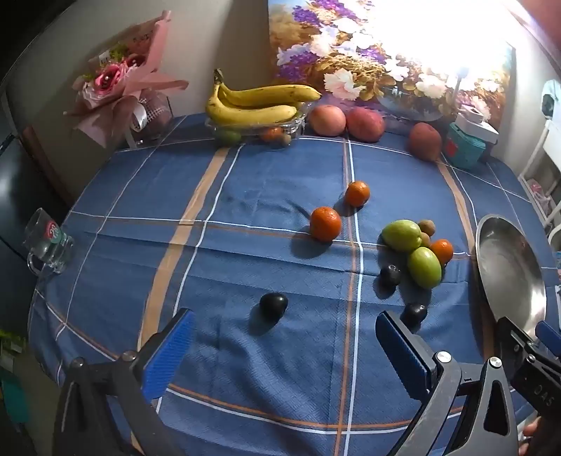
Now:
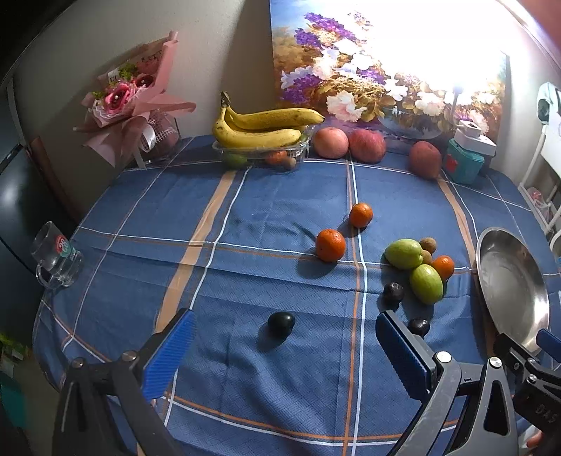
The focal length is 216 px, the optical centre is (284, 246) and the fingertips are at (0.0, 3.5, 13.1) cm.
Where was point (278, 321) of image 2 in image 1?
[270, 303]
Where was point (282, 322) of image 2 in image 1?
[274, 304]
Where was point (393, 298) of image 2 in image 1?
[390, 281]
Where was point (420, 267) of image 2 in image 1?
[419, 249]
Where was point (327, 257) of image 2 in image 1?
[322, 237]
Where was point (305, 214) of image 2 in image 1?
[300, 192]
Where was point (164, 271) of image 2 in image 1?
[155, 252]
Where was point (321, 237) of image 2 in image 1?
[316, 215]
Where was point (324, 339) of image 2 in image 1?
[318, 322]
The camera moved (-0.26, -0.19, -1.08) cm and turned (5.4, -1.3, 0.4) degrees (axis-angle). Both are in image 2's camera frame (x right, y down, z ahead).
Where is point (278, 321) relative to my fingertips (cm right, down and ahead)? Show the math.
Same point in image 1: (270, 303)
Lens distortion: small
Corrected for the turn = (270, 303) rotated by (-5.4, 1.3, -0.4) degrees = (275, 325)
Disparity in y = 325 − 321 = 4 px, too small to triangulate
Depth by eye ≈ 21.1 cm
Right of the camera ≈ -0.6 cm
Down from the camera ≈ 7.7 cm
Offset = (right, down, depth) − fingertips = (-0.6, 7.7, 21.1) − (0.0, 3.5, 13.1) = (-0.6, 4.2, 8.0) cm
Is that point where the fingertips would close? no
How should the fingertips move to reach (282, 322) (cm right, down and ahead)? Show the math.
Same point in image 1: (274, 304)
Lens distortion: small
Corrected for the turn = (274, 304) rotated by (-5.4, 1.3, -0.4) degrees = (279, 326)
Disparity in y = 326 − 322 = 4 px, too small to triangulate
Depth by eye ≈ 21.0 cm
Right of the camera ≈ -0.2 cm
Down from the camera ≈ 7.8 cm
Offset = (right, down, depth) − fingertips = (-0.2, 7.8, 21.0) − (0.0, 3.5, 13.1) = (-0.2, 4.3, 7.9) cm
Is that point where the fingertips would close? no
